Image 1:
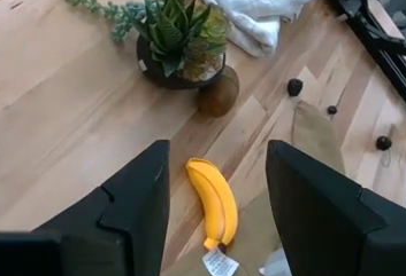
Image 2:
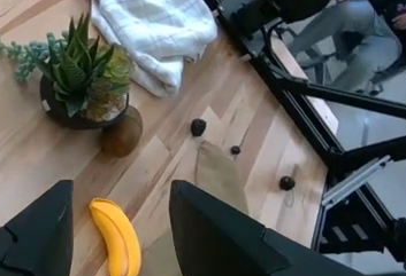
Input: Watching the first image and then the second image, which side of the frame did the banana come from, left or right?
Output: right
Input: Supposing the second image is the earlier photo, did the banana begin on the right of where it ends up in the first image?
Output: no
